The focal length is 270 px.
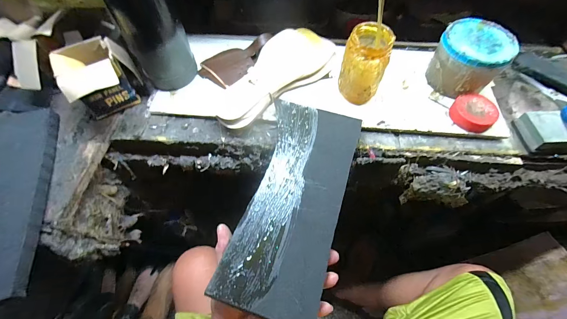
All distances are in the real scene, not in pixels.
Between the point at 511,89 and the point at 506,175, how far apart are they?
0.177 metres

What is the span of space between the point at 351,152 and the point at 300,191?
0.101 metres

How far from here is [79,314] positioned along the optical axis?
0.711 metres

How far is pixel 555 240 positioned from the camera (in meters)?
0.574

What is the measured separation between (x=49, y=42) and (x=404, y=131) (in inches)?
23.07

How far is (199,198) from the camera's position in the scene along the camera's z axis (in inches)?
32.13

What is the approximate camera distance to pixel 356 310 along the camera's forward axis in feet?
2.965

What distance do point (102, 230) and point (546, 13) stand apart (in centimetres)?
89.3

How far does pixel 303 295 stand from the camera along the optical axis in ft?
1.040

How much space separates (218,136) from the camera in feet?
1.466

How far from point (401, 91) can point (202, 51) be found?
0.383 meters

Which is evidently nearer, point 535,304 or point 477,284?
point 477,284

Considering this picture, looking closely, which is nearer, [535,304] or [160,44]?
[160,44]

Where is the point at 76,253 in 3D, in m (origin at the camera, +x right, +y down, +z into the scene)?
(-0.290, 0.132, 0.378)

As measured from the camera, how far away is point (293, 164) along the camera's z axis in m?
0.391

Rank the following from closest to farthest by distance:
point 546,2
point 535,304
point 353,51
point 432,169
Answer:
point 353,51
point 432,169
point 546,2
point 535,304

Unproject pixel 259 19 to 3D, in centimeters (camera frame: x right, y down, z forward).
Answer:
(-5.6, -33.1, 63.6)

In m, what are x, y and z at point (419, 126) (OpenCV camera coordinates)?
(0.225, -0.055, 0.447)

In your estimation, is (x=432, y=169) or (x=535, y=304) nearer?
(x=432, y=169)

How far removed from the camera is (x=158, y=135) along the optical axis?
0.450m

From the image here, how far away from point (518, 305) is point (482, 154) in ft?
1.585

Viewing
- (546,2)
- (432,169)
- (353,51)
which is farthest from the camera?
(546,2)

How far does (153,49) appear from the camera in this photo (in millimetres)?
424
